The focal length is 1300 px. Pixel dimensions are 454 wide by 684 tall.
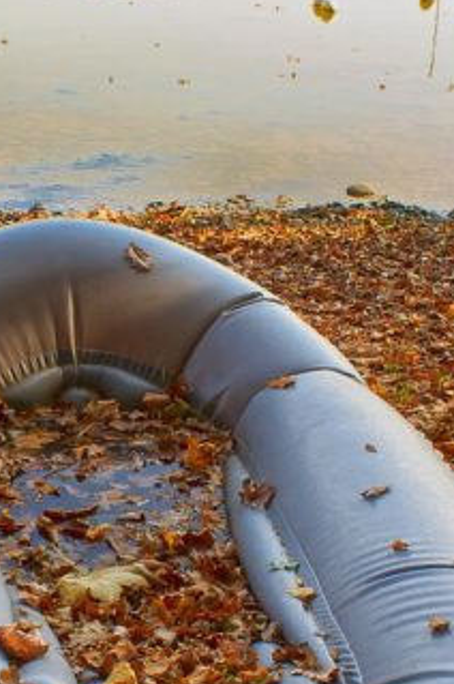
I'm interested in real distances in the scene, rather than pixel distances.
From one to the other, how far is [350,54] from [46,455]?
18.0 meters

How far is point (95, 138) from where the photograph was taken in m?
16.9

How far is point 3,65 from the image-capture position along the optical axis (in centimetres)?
2103

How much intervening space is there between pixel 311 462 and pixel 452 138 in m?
13.4

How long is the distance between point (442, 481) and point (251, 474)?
0.87 meters

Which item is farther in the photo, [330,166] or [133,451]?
[330,166]

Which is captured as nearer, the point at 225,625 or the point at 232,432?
the point at 225,625

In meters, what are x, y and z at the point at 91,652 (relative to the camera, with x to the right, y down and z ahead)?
(-0.43, 0.98, 4.08)

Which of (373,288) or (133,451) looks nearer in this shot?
(133,451)

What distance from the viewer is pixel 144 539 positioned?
481cm

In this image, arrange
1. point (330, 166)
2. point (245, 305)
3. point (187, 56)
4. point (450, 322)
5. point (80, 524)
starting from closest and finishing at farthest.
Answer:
1. point (80, 524)
2. point (245, 305)
3. point (450, 322)
4. point (330, 166)
5. point (187, 56)

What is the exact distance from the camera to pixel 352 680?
3645 mm

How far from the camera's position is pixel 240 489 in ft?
16.3

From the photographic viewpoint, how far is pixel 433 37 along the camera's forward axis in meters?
23.6

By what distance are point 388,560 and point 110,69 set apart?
17761 mm

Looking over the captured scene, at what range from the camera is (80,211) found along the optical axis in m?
13.6

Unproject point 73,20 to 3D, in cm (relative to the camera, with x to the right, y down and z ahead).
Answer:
(-298, -625, 2516)

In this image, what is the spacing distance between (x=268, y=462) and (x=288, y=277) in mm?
5502

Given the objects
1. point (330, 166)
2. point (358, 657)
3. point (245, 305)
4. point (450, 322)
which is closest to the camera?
point (358, 657)

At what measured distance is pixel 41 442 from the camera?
220 inches

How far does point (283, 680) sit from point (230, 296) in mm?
2484

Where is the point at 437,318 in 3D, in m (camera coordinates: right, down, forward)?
(1.42, -0.16, 8.91)

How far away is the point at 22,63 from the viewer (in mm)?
21232
